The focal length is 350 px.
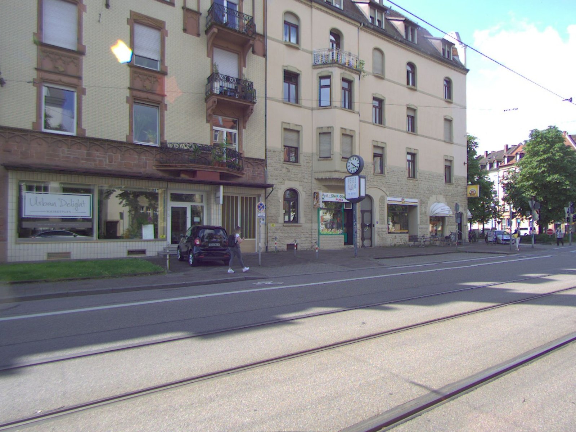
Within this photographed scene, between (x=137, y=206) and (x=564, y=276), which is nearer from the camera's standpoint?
(x=564, y=276)

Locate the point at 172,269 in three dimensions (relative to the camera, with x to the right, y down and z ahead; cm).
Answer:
(-396, 175, 1219)

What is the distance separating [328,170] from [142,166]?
10.7 metres

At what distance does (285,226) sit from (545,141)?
37.4 m

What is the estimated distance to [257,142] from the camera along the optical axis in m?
20.1

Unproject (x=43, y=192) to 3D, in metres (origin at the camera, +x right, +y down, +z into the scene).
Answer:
(-9.88, -0.90, 14.43)

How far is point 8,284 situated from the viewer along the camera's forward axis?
891cm

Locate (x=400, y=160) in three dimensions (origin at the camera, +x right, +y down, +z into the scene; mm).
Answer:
(8596, -4056, 27116)

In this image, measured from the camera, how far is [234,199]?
63.6 ft

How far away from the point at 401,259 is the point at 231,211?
9236 mm

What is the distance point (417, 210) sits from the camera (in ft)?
92.2

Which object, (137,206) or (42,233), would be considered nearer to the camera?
(42,233)

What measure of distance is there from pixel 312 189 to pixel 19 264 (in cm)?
1508

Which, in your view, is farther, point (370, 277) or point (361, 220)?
point (361, 220)

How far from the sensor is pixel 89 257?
43.4 ft

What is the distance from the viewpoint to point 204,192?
18917 mm

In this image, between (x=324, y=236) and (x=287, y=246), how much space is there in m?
2.72

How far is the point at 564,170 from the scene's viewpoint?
42.7m

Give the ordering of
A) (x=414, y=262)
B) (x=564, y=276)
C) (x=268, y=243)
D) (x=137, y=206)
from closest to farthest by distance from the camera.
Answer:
(x=564, y=276)
(x=414, y=262)
(x=268, y=243)
(x=137, y=206)

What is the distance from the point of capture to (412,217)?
28.2m

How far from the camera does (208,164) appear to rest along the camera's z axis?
17.4 meters

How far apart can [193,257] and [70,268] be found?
4094mm

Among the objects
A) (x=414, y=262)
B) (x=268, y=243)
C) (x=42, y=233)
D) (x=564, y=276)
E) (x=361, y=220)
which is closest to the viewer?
(x=564, y=276)
